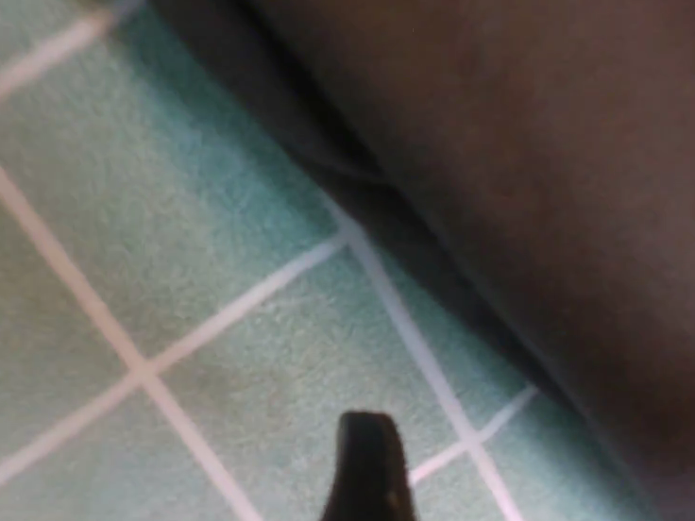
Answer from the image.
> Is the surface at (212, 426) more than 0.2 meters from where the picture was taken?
No.
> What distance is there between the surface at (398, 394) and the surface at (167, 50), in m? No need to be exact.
Close to 0.07 meters.
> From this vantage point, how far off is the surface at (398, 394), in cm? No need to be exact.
About 16 centimeters from the camera.
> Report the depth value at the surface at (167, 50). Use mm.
129 millimeters or so.
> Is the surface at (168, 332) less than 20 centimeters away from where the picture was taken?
Yes.
